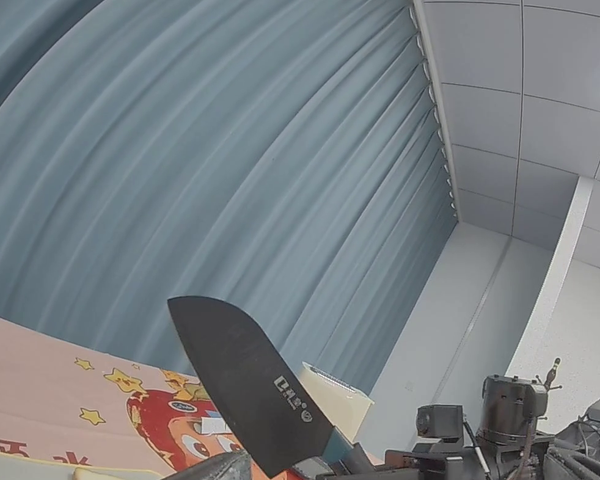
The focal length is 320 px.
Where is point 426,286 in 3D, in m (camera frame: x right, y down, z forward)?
(1.286, 0.465, 3.084)

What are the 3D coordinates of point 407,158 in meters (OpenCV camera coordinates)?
(0.733, -0.599, 2.185)

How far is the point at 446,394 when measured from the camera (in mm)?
2448

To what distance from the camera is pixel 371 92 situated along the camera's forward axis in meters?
1.73

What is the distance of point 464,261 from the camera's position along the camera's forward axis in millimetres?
3017

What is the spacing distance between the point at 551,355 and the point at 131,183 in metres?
3.11

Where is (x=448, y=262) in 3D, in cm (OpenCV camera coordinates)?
(153.8, 20.4, 310.4)

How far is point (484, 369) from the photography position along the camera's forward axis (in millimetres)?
2375

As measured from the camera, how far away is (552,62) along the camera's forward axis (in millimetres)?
1344

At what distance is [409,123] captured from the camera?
2.07m

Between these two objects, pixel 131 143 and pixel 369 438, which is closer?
pixel 131 143

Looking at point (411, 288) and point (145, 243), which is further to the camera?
point (411, 288)

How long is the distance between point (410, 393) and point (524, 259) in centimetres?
178.9

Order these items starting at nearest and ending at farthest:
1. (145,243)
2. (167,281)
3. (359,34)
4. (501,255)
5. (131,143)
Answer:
(131,143) < (145,243) < (167,281) < (359,34) < (501,255)

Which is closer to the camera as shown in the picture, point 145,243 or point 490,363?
point 145,243

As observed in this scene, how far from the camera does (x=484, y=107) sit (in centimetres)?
195.0

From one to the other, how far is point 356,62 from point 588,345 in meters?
2.88

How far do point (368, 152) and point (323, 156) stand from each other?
0.39 m

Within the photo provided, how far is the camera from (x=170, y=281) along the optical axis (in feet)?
3.99

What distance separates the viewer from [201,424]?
52.7 centimetres

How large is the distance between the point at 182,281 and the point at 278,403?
1.12 m

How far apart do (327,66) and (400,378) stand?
2.63m

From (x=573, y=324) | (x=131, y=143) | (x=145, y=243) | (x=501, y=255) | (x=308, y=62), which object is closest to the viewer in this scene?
(x=131, y=143)
